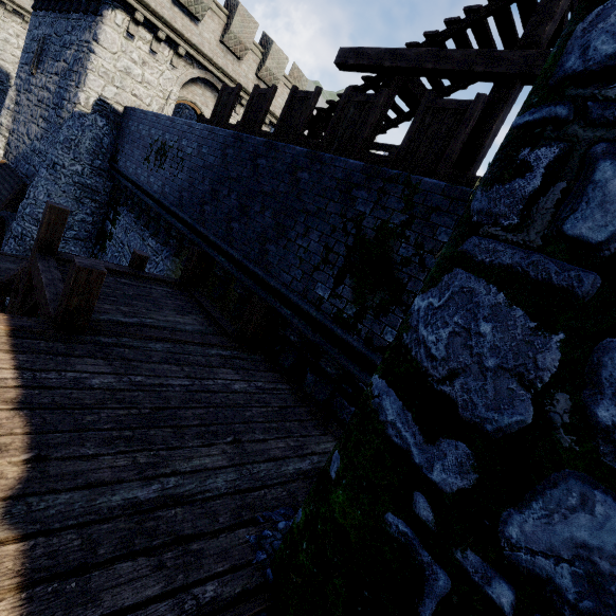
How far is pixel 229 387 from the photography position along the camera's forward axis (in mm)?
5114

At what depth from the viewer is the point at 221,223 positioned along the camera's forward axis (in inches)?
316

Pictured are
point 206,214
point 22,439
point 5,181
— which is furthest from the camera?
point 5,181

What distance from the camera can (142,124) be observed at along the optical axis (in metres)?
13.0

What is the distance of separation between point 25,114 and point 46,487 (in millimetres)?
22366

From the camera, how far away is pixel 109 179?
15.4 m

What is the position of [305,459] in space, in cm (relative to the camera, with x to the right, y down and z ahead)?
(-3, 193, 436)

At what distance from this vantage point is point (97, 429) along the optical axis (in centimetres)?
339

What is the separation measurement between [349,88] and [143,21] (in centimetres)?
1277

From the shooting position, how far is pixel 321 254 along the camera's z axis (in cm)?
573

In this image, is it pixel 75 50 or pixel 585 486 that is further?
pixel 75 50

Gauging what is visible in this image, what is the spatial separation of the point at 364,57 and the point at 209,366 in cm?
714

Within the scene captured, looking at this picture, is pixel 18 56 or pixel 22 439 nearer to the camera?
pixel 22 439

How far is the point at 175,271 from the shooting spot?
10.3 metres

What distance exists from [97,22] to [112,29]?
2.22ft

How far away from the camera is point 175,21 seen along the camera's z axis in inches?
569

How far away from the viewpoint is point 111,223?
599 inches

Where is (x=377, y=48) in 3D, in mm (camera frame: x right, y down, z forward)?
(1463, -5472, 7006)

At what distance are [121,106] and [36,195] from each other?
529 cm

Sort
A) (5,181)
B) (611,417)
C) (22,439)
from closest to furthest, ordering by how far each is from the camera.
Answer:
(611,417) < (22,439) < (5,181)

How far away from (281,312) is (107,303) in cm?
307

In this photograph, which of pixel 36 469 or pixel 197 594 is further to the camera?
pixel 36 469

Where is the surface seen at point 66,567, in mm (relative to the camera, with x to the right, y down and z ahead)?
(-1572, 1689, 2257)
